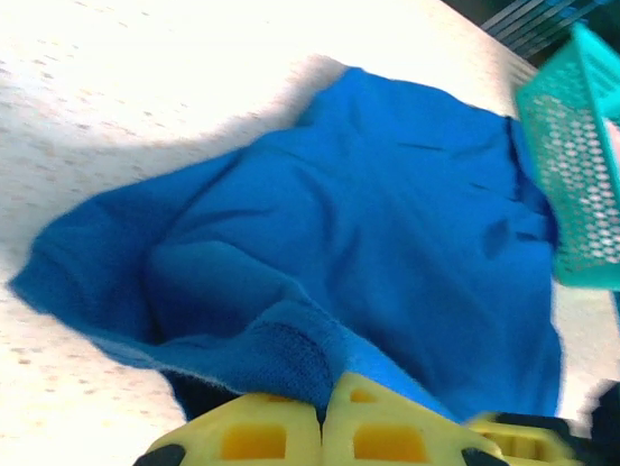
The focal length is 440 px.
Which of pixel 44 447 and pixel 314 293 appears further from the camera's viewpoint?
pixel 314 293

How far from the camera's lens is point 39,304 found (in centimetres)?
20.0

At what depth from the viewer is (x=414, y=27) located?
1.627ft

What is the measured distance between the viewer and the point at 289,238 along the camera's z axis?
10.91 inches

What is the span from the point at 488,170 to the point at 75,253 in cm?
41.5

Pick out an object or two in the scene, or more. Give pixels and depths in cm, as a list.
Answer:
- t-shirt [294,350]: 7.9 cm
- basket [585,184]: 50.9 cm

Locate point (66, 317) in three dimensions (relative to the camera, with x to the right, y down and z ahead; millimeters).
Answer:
(-112, 39, 200)

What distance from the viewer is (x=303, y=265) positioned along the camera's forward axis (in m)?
0.283

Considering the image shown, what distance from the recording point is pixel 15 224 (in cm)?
21.3

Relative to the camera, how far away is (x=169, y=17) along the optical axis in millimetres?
299

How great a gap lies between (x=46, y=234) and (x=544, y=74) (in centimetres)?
60.2

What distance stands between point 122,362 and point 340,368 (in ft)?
0.578

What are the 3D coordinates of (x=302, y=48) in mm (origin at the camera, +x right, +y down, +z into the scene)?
(-7, -156, 371)

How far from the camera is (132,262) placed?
22.7 centimetres

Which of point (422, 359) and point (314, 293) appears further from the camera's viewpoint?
point (422, 359)

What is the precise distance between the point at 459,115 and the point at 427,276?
201 millimetres

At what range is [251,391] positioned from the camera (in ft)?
0.255

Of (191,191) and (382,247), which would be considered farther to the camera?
(382,247)
